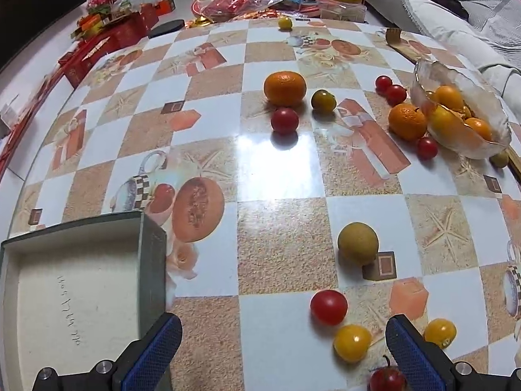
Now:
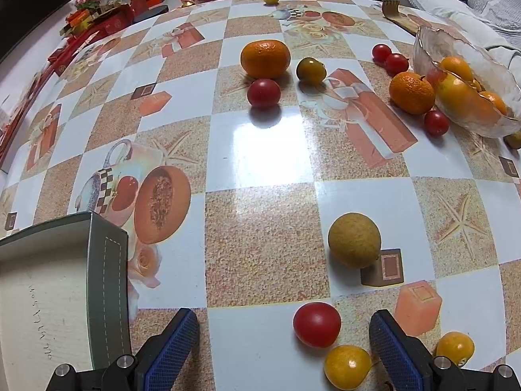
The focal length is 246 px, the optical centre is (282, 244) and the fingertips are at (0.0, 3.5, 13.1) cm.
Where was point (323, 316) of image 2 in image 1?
[334, 300]
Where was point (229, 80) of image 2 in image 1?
[253, 104]
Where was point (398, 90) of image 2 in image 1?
[396, 120]
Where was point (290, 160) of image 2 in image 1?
[306, 178]
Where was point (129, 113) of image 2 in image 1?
[160, 126]
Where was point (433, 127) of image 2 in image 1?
[424, 151]
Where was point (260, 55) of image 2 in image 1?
[281, 86]
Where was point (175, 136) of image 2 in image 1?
[207, 152]
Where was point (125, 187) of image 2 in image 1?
[162, 193]
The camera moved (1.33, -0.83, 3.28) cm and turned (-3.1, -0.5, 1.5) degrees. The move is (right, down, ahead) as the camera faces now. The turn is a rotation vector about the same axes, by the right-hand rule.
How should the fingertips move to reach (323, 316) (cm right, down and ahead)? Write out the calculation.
In image 1: (334, 300)
Lens distortion: small
With the camera's turn undone = (334, 300) rotated by (3.1, 0.5, -1.5) degrees = (337, 285)
Parallax in y = 285 − 316 = -31 px
Pixels from centre = 285 − 244 = 41 px
Depth = (focal length × move down − pixels from centre × move ahead) ÷ parallax = (246 × (-0.83) − 41 × 3.28) ÷ (-31) = (-204.18 − 134.48) ÷ (-31) = -338.66 ÷ (-31) = 10.9 cm
Right of the camera = (x − centre x) × depth ÷ focal length = (323 − 282) × 10.9 ÷ 246 = 1.8 cm
Down from the camera = (y − centre y) × depth ÷ focal length = (316 − 244) × 10.9 ÷ 246 = 3.2 cm
Offset = (right, down, depth) − fingertips = (1.8, 3.2, 10.9) − (0.0, 3.5, 13.1) = (1.8, -0.3, -2.2) cm
Between the fingers? yes
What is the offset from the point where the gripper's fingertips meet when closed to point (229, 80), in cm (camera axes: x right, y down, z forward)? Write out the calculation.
In image 1: (253, 104)
Lens distortion: too large to triangulate
Estimated depth ≈ 16.6 cm
Right of the camera ≈ -4.3 cm
Down from the camera ≈ -13.5 cm
Offset = (right, down, depth) − fingertips = (-4.3, -13.5, 16.6) − (0.0, 3.5, 13.1) = (-4.3, -17.0, 3.5) cm
Between the fingers? no
